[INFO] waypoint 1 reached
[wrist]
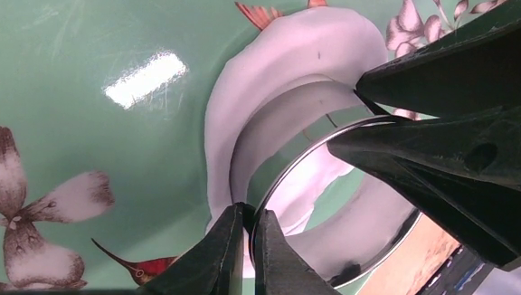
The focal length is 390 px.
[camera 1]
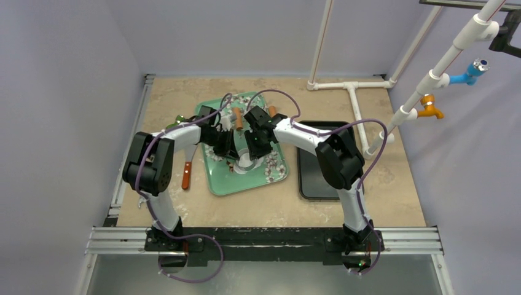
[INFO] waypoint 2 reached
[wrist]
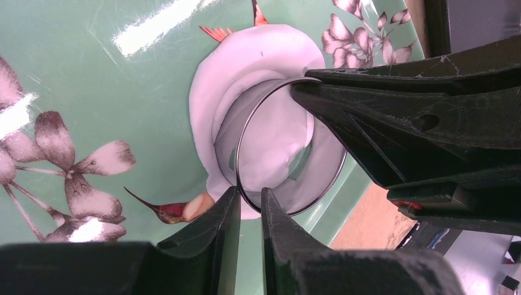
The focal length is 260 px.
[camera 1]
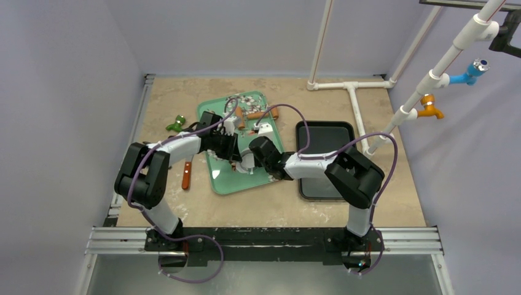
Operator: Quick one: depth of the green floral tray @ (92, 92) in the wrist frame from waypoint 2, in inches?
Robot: 4.8
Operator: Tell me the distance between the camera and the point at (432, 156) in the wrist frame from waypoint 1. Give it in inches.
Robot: 4.4
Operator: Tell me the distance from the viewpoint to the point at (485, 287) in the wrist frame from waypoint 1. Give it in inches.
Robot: 18.9
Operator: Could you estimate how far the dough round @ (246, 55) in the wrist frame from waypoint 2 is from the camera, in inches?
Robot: 5.8
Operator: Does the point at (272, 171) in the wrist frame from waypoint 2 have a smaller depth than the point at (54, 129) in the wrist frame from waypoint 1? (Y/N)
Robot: N
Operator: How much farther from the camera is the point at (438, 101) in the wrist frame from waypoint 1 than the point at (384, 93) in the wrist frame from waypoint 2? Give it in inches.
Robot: 1.4
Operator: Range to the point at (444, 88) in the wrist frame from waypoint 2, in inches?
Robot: 4.0
